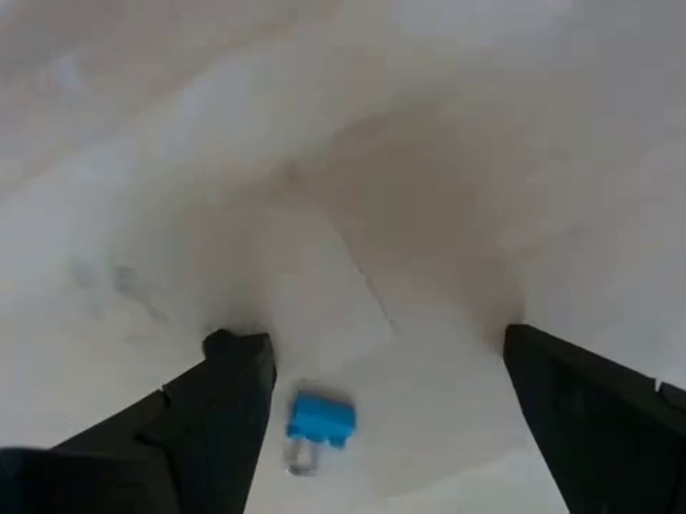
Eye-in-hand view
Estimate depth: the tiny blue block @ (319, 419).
110 mm
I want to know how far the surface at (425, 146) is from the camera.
89 mm
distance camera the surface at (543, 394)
89 mm
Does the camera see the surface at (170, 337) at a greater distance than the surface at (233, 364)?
Yep
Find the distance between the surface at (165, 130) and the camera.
86 mm
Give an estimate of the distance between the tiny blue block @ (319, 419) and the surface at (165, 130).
72 mm
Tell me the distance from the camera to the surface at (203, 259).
97 mm
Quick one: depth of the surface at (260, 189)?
92 mm
